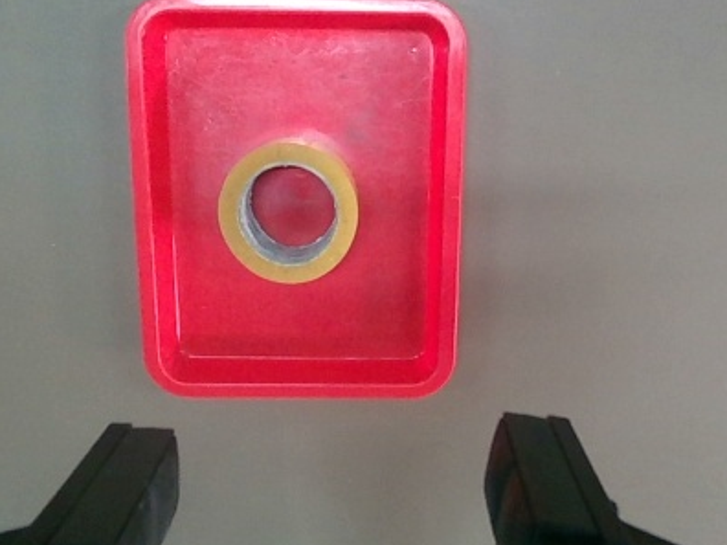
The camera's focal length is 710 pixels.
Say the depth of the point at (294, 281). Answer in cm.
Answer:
57.2 centimetres
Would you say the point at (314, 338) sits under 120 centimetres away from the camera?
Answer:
yes
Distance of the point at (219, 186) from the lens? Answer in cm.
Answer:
59.8 centimetres
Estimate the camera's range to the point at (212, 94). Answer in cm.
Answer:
57.5 centimetres
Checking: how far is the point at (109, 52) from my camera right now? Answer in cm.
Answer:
56.7 centimetres
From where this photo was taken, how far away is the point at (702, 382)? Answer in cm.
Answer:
64.7 centimetres
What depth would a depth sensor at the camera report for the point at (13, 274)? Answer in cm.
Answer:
62.3 centimetres
